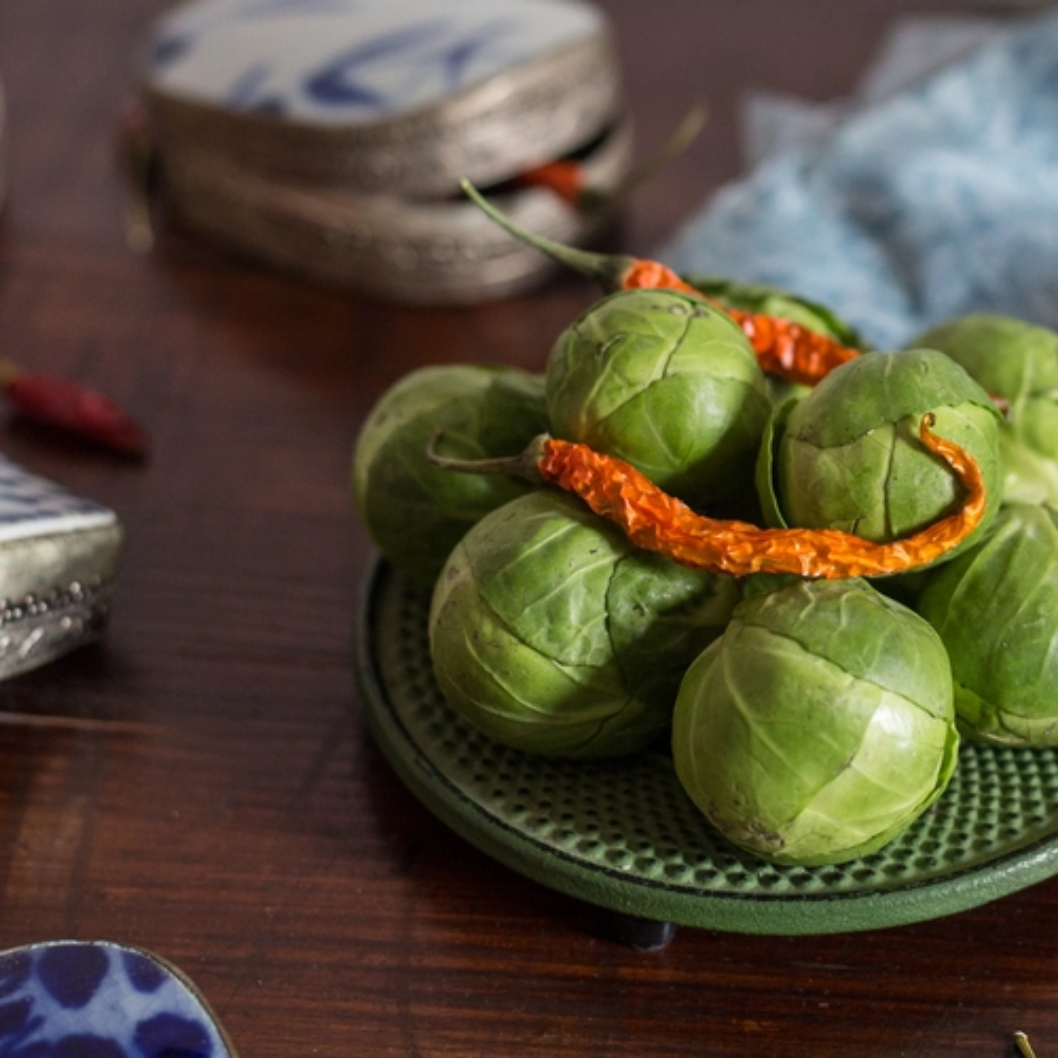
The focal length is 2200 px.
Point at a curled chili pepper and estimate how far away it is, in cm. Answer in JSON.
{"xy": [737, 538], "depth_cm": 26.3}
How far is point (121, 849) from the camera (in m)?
0.29
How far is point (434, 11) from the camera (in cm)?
45.3
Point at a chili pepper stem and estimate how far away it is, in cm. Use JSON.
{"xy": [557, 250], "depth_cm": 29.5}
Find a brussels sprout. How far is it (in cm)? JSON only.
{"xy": [568, 629], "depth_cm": 26.5}
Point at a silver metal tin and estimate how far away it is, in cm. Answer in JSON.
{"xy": [386, 231], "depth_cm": 44.1}
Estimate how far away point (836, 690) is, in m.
0.25
